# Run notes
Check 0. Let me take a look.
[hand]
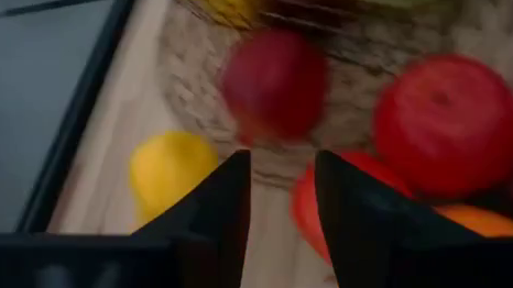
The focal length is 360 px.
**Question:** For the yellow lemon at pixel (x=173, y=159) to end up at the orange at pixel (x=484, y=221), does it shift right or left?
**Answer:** right

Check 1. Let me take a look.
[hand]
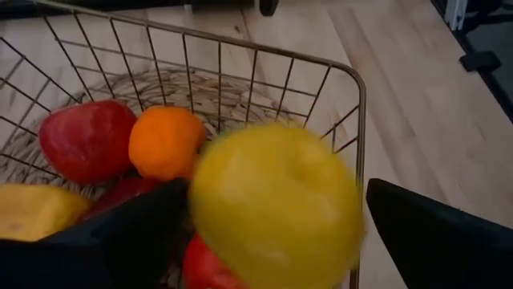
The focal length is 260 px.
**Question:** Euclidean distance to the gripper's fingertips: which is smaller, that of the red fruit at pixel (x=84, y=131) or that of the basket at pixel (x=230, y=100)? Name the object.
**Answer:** the red fruit

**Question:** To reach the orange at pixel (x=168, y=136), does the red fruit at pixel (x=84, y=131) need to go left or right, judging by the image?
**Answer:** right

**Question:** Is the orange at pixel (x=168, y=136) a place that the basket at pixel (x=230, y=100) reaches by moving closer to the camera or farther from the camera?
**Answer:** closer

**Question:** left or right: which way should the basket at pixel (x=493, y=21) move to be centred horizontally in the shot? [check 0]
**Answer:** left

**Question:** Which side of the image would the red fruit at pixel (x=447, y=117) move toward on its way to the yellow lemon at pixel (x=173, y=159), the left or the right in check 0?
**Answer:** left

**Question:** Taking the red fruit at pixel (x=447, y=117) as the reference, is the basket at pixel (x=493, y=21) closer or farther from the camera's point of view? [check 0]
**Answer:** farther

